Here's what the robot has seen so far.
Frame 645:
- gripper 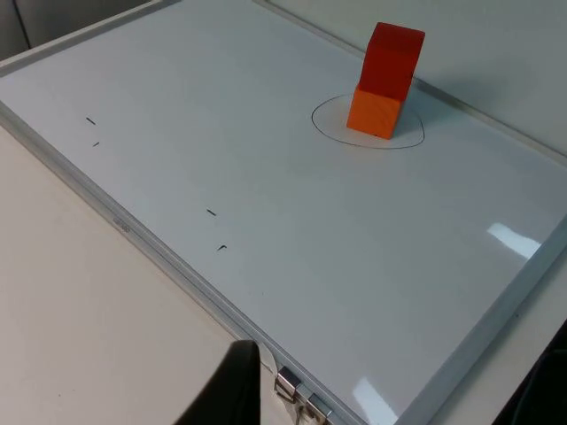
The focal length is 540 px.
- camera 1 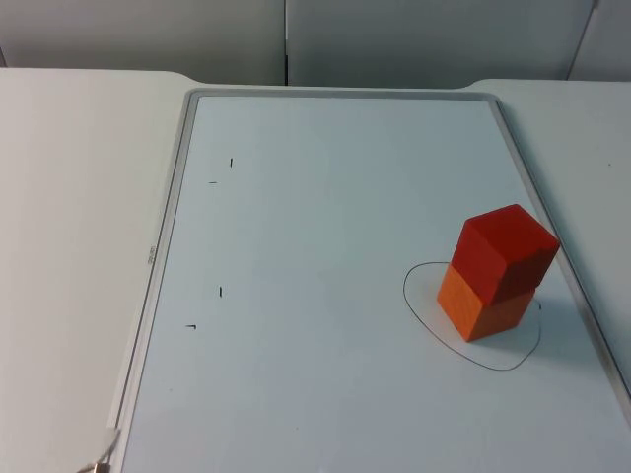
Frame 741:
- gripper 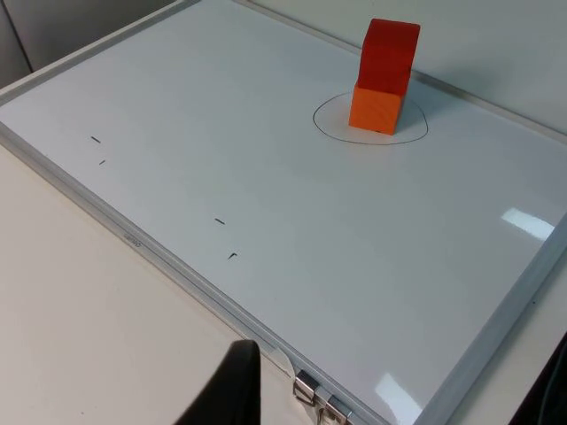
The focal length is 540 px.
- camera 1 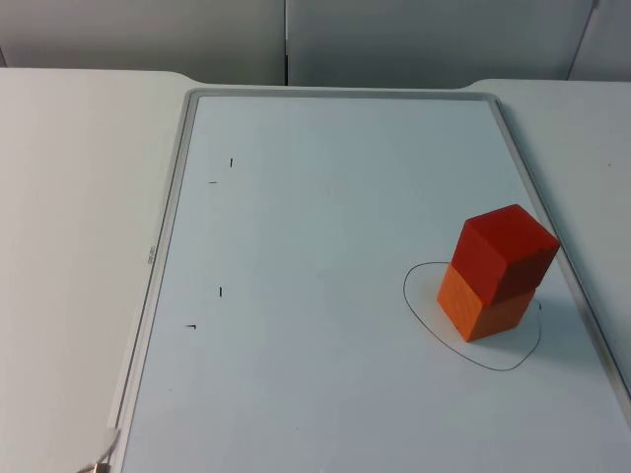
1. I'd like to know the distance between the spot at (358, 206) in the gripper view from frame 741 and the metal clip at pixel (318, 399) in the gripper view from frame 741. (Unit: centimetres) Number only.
19.4
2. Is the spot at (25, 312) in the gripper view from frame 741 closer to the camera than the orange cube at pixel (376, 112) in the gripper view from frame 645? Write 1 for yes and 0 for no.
1
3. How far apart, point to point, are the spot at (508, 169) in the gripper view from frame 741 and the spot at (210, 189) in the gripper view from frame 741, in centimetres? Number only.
29.8
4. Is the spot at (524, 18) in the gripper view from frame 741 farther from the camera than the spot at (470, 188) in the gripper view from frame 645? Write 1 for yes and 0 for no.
1
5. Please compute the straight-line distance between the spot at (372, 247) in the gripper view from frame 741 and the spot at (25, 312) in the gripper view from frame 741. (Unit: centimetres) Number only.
29.9
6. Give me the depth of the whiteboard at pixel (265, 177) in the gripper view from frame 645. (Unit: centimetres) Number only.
53.8
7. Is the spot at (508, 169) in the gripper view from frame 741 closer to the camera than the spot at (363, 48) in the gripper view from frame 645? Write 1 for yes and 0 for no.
1
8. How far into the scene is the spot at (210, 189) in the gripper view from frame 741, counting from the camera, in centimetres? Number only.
53.5
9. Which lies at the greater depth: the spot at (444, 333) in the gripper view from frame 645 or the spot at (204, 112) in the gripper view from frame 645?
spot at (204, 112) in the gripper view from frame 645
